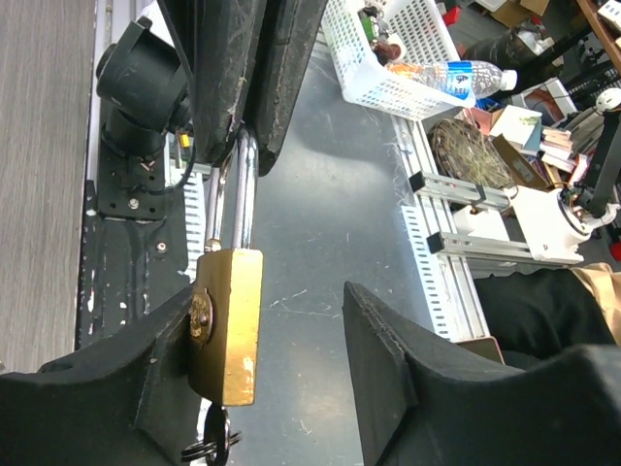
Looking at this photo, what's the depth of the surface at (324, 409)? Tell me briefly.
About 46.4 cm.
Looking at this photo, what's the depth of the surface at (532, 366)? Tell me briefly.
About 74.1 cm.
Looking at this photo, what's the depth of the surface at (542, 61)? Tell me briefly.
About 279.3 cm.
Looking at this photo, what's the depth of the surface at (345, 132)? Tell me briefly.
About 69.6 cm.
